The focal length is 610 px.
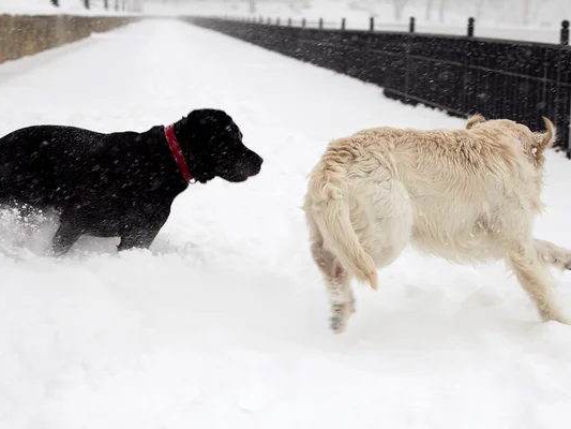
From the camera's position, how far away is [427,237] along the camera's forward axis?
3.38 metres

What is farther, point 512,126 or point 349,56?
point 349,56

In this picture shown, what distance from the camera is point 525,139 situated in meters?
3.68

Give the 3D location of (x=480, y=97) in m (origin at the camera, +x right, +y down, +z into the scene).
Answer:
(3.48, -2.10, 10.84)

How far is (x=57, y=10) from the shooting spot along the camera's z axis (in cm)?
2751

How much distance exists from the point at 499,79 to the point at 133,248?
8.04 meters

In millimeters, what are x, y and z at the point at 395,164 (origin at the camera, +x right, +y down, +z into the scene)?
(595, -269, 3277)

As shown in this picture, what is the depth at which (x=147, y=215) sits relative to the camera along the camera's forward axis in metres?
4.07

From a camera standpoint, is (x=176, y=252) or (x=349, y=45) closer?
(x=176, y=252)

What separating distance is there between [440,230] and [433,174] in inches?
12.3

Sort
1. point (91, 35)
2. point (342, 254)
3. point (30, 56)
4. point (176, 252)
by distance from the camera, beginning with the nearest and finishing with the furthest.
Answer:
point (342, 254)
point (176, 252)
point (30, 56)
point (91, 35)

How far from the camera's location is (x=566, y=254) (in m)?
3.81

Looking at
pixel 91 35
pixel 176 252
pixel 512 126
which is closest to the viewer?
pixel 512 126

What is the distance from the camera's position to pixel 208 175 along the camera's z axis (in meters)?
4.33

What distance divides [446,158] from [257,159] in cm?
158

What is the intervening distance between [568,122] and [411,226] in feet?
20.1

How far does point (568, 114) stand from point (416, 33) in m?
6.96

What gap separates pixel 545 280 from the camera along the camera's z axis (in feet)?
11.5

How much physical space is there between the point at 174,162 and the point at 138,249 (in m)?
0.63

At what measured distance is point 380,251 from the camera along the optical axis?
3.21 m

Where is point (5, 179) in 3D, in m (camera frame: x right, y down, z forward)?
(-1.90, -0.24, 4.17)

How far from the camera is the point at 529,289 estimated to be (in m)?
3.49

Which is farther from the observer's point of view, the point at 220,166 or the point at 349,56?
the point at 349,56
